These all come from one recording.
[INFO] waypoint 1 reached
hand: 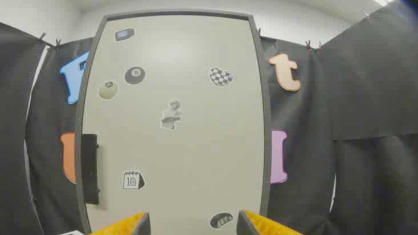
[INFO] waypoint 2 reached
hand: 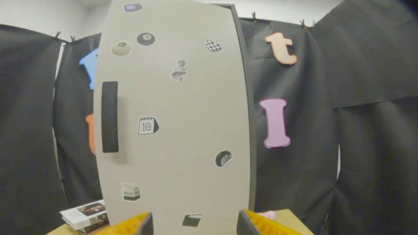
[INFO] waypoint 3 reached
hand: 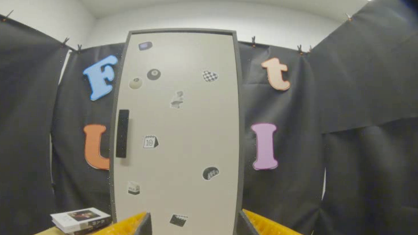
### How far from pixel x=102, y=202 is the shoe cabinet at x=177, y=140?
784 millimetres

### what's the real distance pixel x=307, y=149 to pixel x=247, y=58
762 millimetres

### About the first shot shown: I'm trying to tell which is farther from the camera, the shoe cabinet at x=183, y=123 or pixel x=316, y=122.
Pixel x=316, y=122

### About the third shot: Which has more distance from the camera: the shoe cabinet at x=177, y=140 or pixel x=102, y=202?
Pixel x=102, y=202

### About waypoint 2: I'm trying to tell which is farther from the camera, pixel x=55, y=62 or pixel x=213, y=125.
Pixel x=55, y=62

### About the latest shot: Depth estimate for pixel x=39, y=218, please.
591 millimetres

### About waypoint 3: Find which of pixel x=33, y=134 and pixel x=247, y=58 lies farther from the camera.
Pixel x=247, y=58

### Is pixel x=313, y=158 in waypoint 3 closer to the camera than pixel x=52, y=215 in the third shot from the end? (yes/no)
No

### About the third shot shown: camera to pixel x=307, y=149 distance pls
1037 millimetres

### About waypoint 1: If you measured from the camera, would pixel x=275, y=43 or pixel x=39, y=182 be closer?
Pixel x=39, y=182

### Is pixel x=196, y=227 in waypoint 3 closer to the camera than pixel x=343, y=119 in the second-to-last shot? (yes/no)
Yes

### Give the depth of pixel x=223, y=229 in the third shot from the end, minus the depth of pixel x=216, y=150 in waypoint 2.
-115 millimetres

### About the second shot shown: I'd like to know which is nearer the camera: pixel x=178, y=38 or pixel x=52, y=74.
Pixel x=178, y=38

